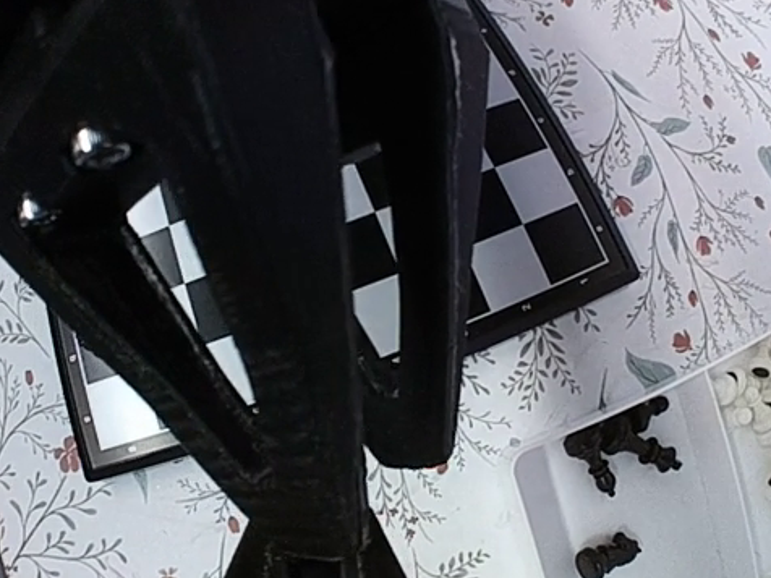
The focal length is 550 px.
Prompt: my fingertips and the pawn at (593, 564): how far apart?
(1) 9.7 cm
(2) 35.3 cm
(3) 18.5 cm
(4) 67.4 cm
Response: (3)

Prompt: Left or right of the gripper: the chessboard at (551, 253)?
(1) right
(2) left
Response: (1)

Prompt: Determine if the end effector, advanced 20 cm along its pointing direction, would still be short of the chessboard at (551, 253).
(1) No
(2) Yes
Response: (1)

